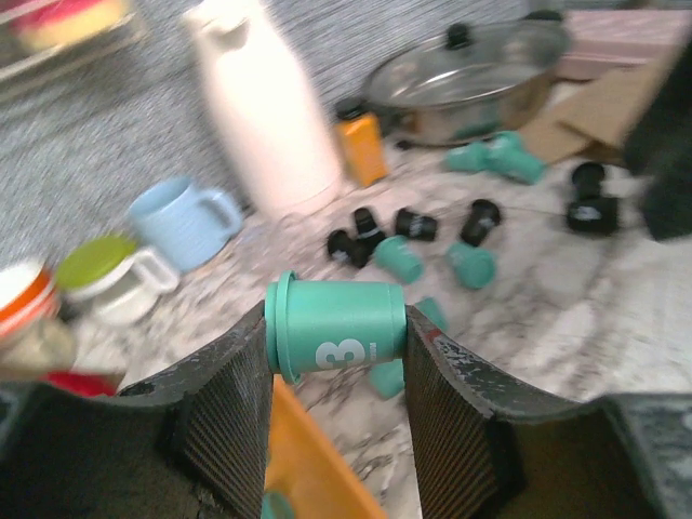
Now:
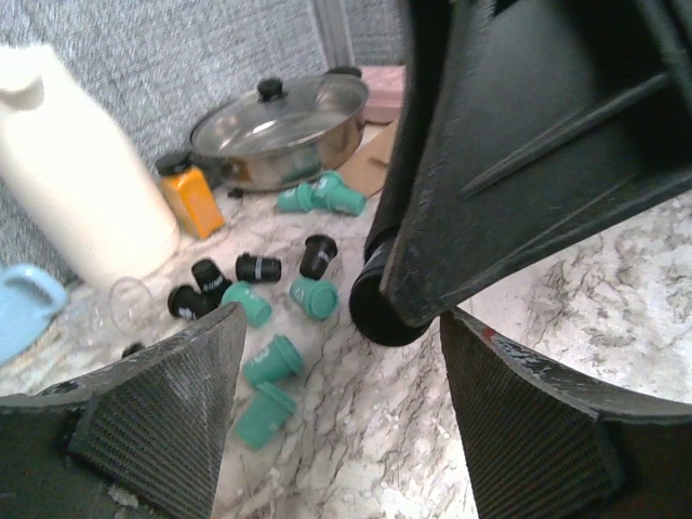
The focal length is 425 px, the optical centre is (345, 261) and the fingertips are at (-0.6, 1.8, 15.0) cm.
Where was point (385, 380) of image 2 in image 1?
[536, 368]
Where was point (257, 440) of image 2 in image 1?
[388, 391]
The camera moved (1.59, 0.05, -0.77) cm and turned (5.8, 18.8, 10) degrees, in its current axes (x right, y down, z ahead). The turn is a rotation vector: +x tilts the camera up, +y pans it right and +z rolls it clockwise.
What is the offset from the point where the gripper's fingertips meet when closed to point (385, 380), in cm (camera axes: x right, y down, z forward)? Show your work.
Match in image 1: (536, 368)
Lens distortion: small
With the camera's turn undone = (536, 368) rotated by (-5.8, -18.8, -10) degrees = (406, 382)
Shift in x = 406 - 385 = 21 px
Pixels from centre = 406 - 345 = 61 px
Depth = (focal length * move right - pixels from centre * move ahead) / shift = (425 * 1.59 - 61 * (-0.77)) / 21 = (675.75 - (-46.97)) / 21 = 722.72 / 21 = 34.4 cm
Right of the camera = (x - centre x) * depth / focal length = (385 - 345) * 34.4 / 425 = 3.2 cm
Down from the camera = (y - centre y) * depth / focal length = (380 - 261) * 34.4 / 425 = 9.6 cm
From the fingertips = (right, down, depth) - fingertips = (3.2, 9.6, 34.4) - (-0.6, 1.8, 15.0) = (3.8, 7.8, 19.4) cm
Between the fingers? no
